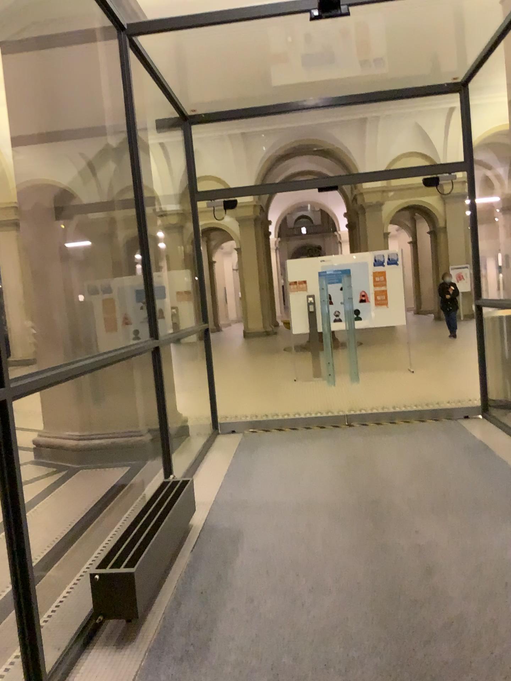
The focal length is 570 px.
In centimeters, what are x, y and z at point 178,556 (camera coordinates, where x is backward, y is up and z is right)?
(-301, -118, -40)

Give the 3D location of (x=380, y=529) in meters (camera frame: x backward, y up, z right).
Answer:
(-3.20, -1.11, 0.71)

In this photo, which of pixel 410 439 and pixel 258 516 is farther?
pixel 410 439

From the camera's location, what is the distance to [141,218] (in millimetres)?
3869

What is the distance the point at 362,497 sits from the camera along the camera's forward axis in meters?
3.71

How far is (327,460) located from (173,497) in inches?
65.0

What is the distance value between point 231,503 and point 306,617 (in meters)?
1.44

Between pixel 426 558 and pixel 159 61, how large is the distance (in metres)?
3.77

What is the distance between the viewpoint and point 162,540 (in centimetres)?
303

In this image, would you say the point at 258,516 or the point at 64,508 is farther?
the point at 64,508

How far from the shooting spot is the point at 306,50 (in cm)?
433

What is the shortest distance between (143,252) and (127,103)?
100 centimetres

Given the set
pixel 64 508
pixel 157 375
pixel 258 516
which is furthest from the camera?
pixel 64 508

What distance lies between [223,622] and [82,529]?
95cm

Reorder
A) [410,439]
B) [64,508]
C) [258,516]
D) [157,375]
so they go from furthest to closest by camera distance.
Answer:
[410,439], [64,508], [157,375], [258,516]

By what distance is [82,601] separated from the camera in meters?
2.61

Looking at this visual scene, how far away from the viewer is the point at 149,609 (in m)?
2.58

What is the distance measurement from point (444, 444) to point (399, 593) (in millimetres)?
2306

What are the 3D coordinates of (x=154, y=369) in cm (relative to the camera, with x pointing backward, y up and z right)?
(-375, -24, -66)

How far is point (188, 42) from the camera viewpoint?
13.2 ft

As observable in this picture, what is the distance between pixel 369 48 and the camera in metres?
4.34

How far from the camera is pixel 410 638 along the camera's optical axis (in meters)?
2.20
